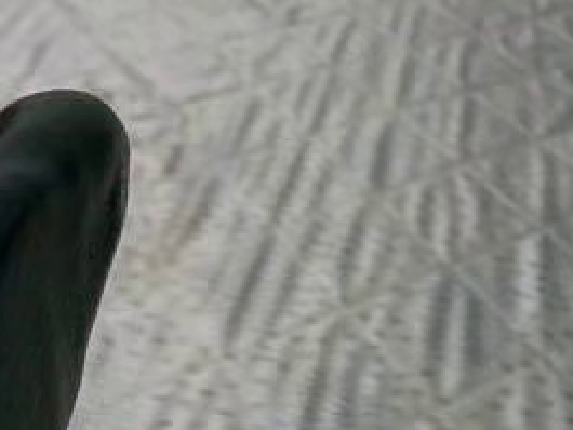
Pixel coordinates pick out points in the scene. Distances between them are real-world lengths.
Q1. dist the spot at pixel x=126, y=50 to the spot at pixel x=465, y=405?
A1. 20.2 inches.

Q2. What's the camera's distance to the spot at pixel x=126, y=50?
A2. 35.2 inches.

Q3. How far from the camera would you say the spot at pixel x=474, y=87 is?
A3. 34.2 inches.

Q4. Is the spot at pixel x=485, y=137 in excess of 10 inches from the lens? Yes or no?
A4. Yes.

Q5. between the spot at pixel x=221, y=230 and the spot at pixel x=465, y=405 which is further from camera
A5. The spot at pixel x=221, y=230.

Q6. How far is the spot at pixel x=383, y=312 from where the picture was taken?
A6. 24.9 inches.

